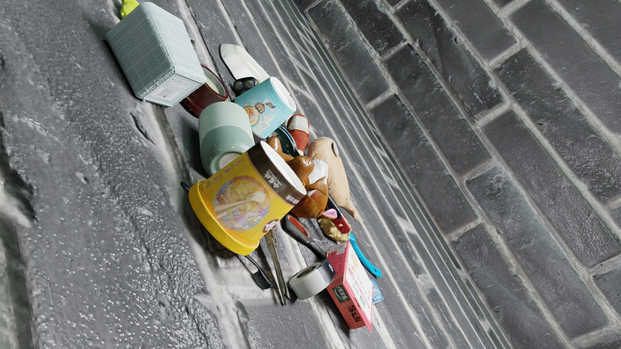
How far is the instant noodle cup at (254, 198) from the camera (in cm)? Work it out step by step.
Edges: (208, 231), (287, 163)
Actual size parallel to the image plane ≈ 13.9 cm
Apparent size = √((287 − 208)² + (231 − 163)²) = 104 px
Focal length ≈ 450 px
Distance = focal length × actual size / apparent size = 450 × 13.9 / 104 = 60.1 cm
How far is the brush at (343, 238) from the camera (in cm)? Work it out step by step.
Edges: (318, 220), (382, 273)
Actual size parallel to the image plane ≈ 18.8 cm
Apparent size = √((382 − 318)² + (273 − 220)²) = 83 px
Distance = focal length × actual size / apparent size = 450 × 18.8 / 83 = 101.9 cm
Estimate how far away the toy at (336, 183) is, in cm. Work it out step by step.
Edges: (315, 139), (359, 218)
Actual size parallel to the image plane ≈ 21.8 cm
Apparent size = √((359 − 315)² + (218 − 139)²) = 90 px
Distance = focal length × actual size / apparent size = 450 × 21.8 / 90 = 109.0 cm
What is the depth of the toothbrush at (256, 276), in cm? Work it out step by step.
Edges: (180, 181), (269, 288)
Actual size parallel to the image plane ≈ 18.6 cm
Apparent size = √((269 − 180)² + (288 − 181)²) = 139 px
Distance = focal length × actual size / apparent size = 450 × 18.6 / 139 = 60.2 cm
